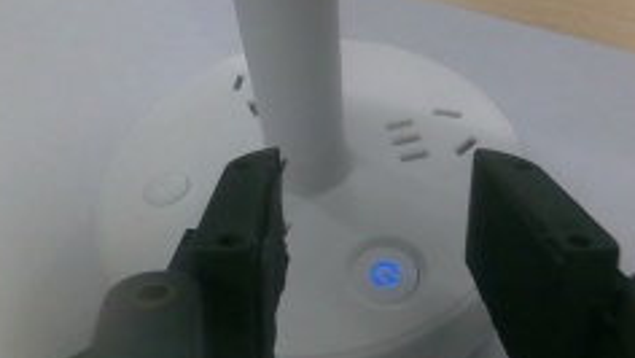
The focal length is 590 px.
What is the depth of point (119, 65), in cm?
24.2
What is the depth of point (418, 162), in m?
0.15
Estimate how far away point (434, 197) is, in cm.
14.1
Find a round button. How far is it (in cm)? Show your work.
Location: (386, 275)
Edges: (356, 289), (412, 262)
Size in the image = √((412 − 356)² + (289 − 262)²) = 62 px
Real size ≈ 1.4 cm
Distance from the camera = focal length × real size ÷ size in the image = 590 × 1.4 ÷ 62 = 13.3 cm
